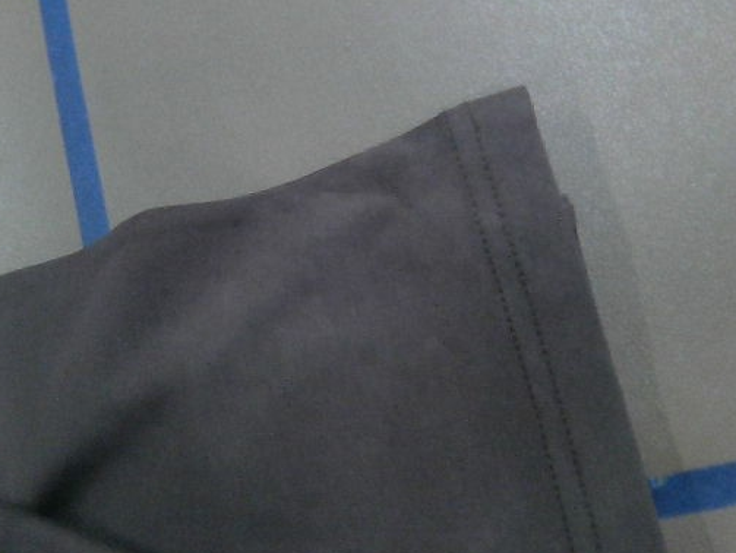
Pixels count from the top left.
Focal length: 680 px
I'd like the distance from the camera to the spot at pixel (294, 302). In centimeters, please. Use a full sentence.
The camera is separated from the spot at pixel (294, 302) by 19 centimeters.
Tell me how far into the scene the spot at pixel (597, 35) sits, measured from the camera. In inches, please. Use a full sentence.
From where the picture was taken, the spot at pixel (597, 35) is about 7 inches away.
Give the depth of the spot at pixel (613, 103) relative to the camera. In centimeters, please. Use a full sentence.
Relative to the camera, the spot at pixel (613, 103) sits at a depth of 18 centimeters.
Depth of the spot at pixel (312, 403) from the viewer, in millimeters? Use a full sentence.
The spot at pixel (312, 403) lies at roughly 181 millimeters from the camera.
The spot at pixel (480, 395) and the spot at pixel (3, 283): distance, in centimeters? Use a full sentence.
The Euclidean distance from the spot at pixel (480, 395) to the spot at pixel (3, 283) measures 15 centimeters.
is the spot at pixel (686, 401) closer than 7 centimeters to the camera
No.
